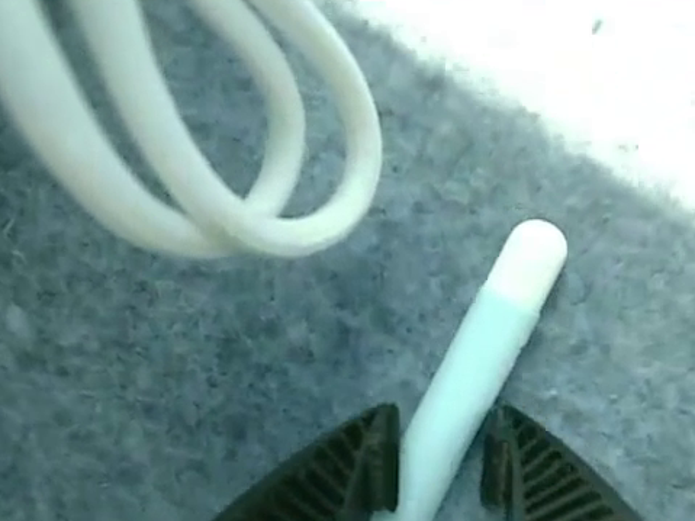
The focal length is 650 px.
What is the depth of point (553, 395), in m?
0.123
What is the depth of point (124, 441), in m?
0.139
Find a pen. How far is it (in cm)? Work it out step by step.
Position in the image: (466, 376)
Edge pixels: (412, 418), (467, 447)
Size in pixels = √((467 - 412)² + (447 - 418)²) = 62 px
True size ≈ 1.2 cm
Distance = focal length × true size / size in pixels = 650 × 1.2 / 62 = 12.6 cm
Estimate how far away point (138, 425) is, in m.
0.139
